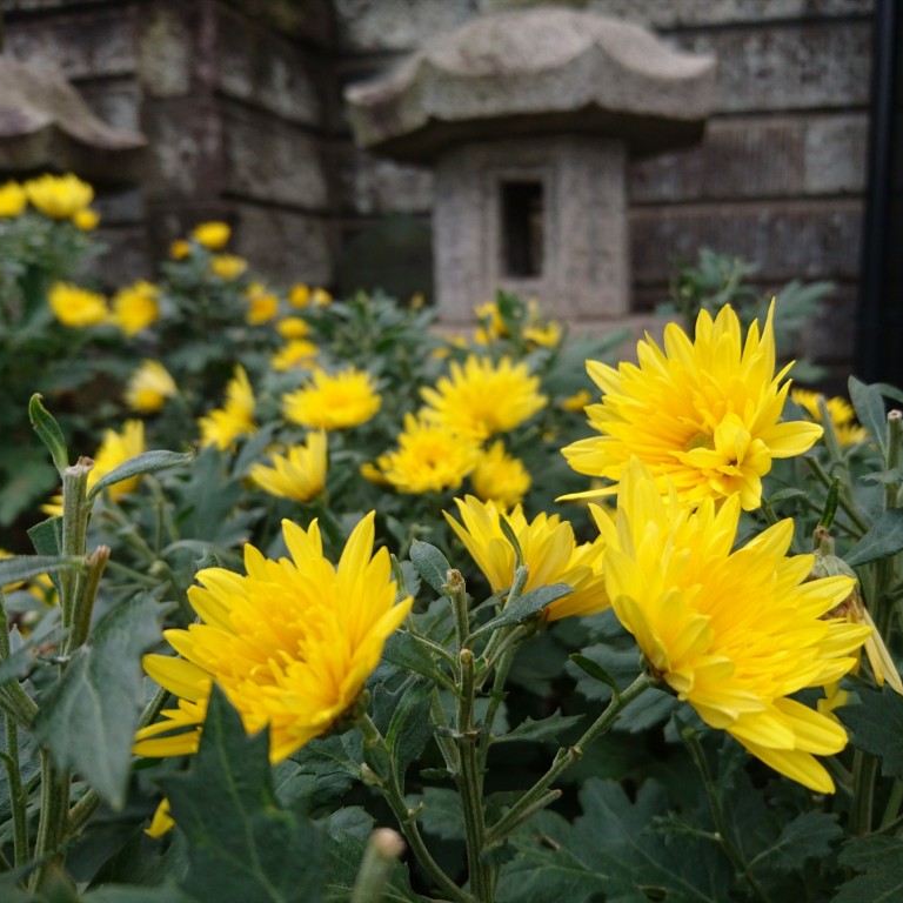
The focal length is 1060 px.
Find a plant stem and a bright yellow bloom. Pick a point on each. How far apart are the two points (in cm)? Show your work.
Plant stem: at (564, 762), depth ≈ 25.4 cm
Bright yellow bloom: at (730, 620), depth ≈ 24.9 cm
Gap across the image ≈ 5.2 cm
Depth gap = 25.4 − 24.9 = 0.5 cm
Distance = √(gap across the image² + depth gap²) = √(5.2² + 0.5²) = 5.2 cm
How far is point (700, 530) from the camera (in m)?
0.25
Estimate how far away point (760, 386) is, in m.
0.28
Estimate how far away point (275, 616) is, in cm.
23.6
